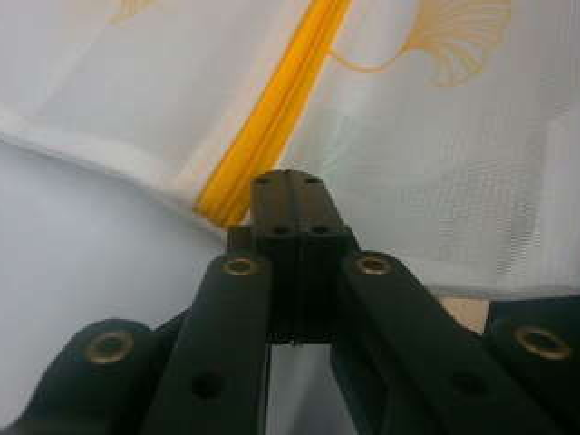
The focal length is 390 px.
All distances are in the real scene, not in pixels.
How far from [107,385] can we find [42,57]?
5.30 inches

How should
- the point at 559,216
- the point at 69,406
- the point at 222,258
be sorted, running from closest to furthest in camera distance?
the point at 69,406, the point at 222,258, the point at 559,216

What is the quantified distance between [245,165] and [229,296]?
4.8cm

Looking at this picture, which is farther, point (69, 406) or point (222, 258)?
point (222, 258)

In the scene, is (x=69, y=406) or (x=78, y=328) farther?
(x=78, y=328)

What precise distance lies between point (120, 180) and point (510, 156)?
4.47 inches

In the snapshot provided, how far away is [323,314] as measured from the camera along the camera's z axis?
0.270 ft

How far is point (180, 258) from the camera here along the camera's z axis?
10.8cm

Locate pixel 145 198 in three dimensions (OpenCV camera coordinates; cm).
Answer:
(-4.4, -0.6, 11.6)

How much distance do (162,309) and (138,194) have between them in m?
0.037

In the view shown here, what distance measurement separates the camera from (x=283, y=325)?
8.3 cm

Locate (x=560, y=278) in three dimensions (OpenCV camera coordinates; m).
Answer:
(0.059, 0.013, 0.091)

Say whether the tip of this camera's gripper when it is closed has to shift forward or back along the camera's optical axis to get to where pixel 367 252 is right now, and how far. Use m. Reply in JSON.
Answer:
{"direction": "back", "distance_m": 0.034}

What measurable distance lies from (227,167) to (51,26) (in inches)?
4.06

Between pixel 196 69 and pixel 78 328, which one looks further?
pixel 196 69

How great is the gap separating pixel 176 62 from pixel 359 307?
0.110 meters

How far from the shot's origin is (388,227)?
0.333ft

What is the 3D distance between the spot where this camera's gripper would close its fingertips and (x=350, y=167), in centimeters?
2.4

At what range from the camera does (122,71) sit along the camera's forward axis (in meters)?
0.133

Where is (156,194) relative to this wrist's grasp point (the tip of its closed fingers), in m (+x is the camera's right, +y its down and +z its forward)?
(-0.040, -0.009, 0.001)

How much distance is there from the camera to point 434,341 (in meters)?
0.057

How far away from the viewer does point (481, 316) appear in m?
0.090

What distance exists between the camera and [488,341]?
6.3 centimetres

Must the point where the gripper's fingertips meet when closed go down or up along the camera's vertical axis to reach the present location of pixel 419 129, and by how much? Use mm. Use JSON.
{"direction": "up", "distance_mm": 29}

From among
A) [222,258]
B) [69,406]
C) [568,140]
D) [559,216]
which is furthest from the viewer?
[568,140]

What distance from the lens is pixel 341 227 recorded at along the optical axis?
0.081 meters

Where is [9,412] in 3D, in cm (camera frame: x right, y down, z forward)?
(-6.8, 4.7, 8.9)
